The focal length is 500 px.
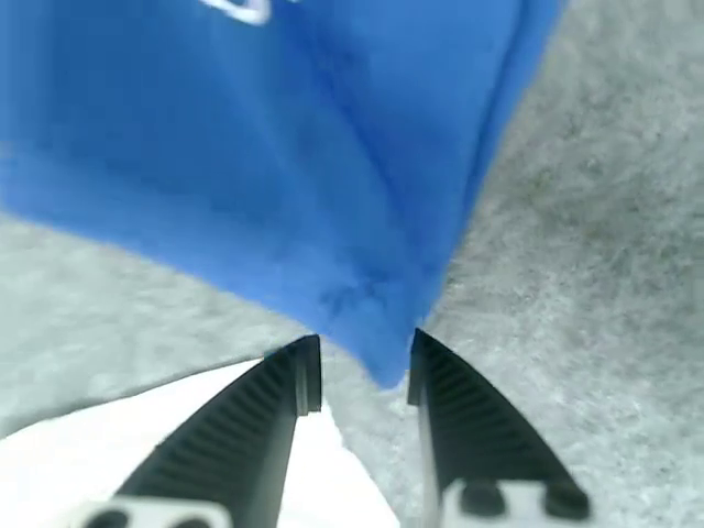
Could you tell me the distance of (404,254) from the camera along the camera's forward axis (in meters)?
0.161

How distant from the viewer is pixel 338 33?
0.452ft

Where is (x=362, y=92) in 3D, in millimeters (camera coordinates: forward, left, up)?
(144, -3, 50)

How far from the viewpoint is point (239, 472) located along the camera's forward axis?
8.6 centimetres

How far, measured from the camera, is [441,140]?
5.83 inches

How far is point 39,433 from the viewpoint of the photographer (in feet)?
0.653

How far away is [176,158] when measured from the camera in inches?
6.08

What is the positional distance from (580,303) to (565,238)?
0.024 metres

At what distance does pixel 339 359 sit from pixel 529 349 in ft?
0.222

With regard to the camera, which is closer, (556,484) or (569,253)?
(556,484)

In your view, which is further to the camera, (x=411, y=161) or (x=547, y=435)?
(x=547, y=435)

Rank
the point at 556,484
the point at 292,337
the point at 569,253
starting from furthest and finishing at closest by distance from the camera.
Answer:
the point at 292,337 → the point at 569,253 → the point at 556,484

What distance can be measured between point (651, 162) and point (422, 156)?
6.7cm

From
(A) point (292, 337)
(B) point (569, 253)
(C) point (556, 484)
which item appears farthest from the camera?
(A) point (292, 337)

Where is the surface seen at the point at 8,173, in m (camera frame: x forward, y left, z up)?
(0.160, 0.111, 0.030)

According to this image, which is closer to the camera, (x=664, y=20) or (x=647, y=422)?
(x=664, y=20)

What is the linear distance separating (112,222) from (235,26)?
0.247 feet

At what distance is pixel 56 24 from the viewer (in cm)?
14.1

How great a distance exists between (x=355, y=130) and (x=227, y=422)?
0.091 meters

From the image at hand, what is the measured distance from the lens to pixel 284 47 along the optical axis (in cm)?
13.9

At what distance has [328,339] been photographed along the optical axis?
178 mm

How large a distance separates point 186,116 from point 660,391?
0.185 meters

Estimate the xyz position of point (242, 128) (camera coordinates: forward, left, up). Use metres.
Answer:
(0.149, 0.033, 0.042)
